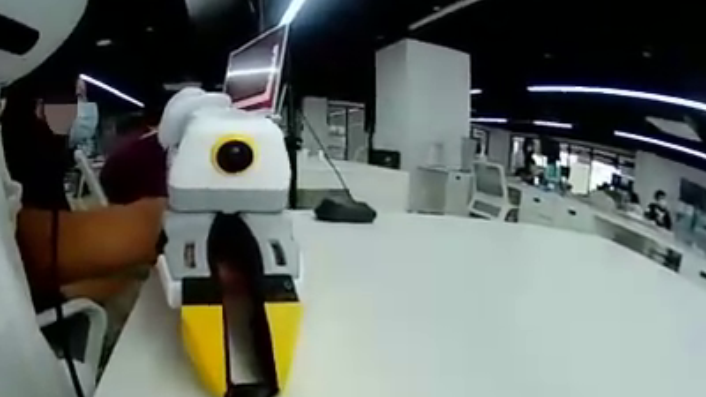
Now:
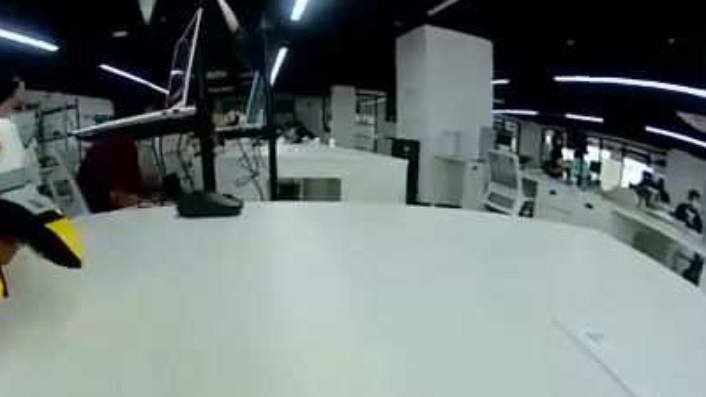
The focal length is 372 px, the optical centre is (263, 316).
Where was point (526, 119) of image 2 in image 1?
[495, 126]
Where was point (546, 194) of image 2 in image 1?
[529, 202]
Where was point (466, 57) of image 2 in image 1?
[446, 69]
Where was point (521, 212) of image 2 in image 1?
[506, 219]
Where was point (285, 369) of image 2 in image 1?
[568, 332]
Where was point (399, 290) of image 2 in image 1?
[558, 286]
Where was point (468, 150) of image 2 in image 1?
[451, 161]
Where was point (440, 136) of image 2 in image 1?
[421, 147]
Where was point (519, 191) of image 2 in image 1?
[505, 199]
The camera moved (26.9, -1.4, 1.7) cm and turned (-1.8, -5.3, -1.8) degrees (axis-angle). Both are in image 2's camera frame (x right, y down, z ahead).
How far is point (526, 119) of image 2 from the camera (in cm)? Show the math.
Same point in image 1: (495, 126)
Lens distortion: too large to triangulate
Estimated depth ≈ 412.8 cm
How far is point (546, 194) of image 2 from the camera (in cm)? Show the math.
Same point in image 1: (529, 202)
Lens distortion: too large to triangulate
Estimated depth ≈ 208.8 cm
